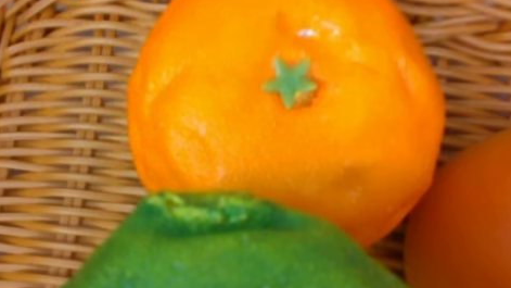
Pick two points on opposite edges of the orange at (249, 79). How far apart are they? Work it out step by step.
Actual size ≈ 6.9 cm
Edges: (141, 52), (441, 127)
Apparent size = √((441 - 141)² + (127 - 52)²) = 309 px
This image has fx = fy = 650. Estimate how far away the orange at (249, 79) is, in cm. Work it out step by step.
Distance from the camera = focal length × actual size / apparent size = 650 × 6.9 / 309 = 14.5 cm
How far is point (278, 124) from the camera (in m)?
0.135
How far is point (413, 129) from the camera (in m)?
0.138
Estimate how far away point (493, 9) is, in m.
0.176
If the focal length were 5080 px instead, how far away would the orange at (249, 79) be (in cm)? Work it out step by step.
Distance from the camera = focal length × actual size / apparent size = 5080 × 6.9 / 309 = 113.4 cm
